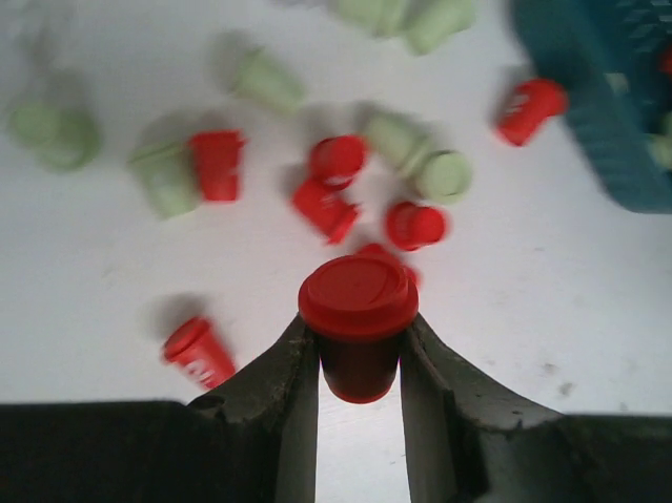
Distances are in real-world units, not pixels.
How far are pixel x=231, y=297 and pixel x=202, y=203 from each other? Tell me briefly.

Around 6.7 cm, point to point.

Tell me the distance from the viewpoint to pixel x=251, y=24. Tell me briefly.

Maybe 27.7 cm.

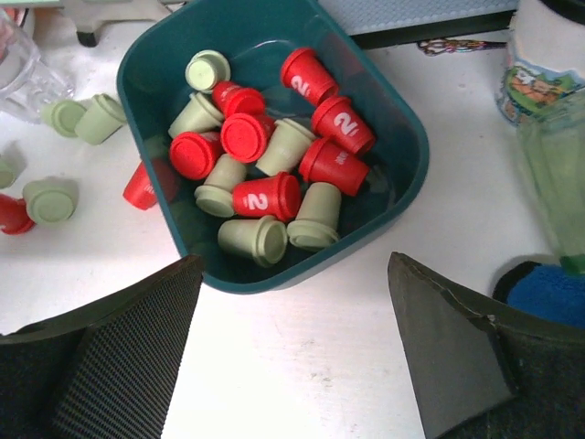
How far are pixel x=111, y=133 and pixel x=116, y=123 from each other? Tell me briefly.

Around 1.4 cm, point to point.

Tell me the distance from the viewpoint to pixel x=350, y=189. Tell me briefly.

Maybe 25.0 cm.

